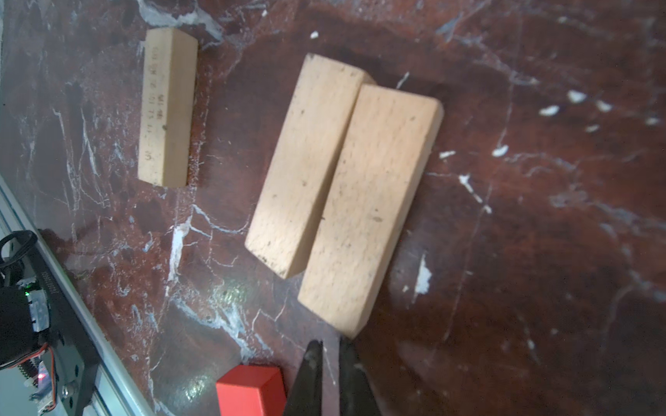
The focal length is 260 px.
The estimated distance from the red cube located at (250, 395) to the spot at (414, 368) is 7.0 cm.
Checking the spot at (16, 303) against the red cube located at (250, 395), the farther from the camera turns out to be the spot at (16, 303).
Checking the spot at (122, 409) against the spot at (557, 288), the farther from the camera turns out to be the spot at (122, 409).
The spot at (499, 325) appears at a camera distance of 8.2 cm.
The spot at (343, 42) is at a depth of 10.0 cm.
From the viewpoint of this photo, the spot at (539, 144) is 7.5 cm away.
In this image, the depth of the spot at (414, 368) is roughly 9.5 cm.
